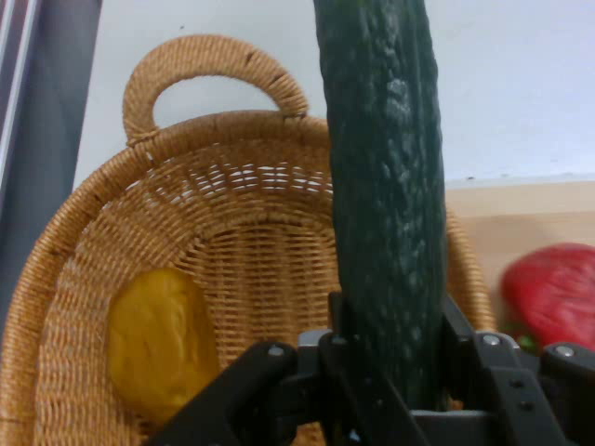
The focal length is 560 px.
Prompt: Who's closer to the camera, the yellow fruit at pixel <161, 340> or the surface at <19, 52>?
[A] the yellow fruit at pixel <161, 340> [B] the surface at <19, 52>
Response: [A]

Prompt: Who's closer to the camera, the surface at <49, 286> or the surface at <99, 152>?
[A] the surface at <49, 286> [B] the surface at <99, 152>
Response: [A]

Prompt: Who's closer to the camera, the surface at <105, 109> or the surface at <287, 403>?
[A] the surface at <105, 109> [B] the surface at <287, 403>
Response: [B]

